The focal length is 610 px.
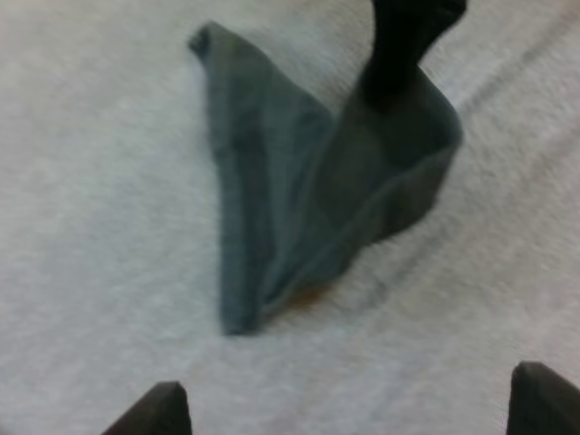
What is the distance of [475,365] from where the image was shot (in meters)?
0.360

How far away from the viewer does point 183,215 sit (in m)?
0.413

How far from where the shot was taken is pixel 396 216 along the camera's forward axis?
0.400 m

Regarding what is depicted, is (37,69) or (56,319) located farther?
(37,69)

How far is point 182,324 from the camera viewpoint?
382 mm

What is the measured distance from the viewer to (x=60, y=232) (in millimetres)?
414

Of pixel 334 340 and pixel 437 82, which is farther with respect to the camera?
pixel 437 82

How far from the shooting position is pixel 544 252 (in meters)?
0.384

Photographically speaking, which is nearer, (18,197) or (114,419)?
(114,419)

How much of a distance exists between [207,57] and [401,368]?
10.51 inches

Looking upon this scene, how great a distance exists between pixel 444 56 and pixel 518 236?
0.484 feet

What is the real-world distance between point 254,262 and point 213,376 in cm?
7.5

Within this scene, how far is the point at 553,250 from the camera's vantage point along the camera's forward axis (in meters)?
0.384

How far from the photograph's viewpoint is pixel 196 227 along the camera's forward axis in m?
0.408

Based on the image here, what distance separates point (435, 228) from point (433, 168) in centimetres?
4.5

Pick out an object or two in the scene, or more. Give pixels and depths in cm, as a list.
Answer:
- towel (311, 206): 40.7 cm

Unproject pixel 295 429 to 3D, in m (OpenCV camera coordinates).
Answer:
(0.004, 0.124, 0.353)

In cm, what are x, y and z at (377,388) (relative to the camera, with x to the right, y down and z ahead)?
(5.2, 10.2, 35.9)
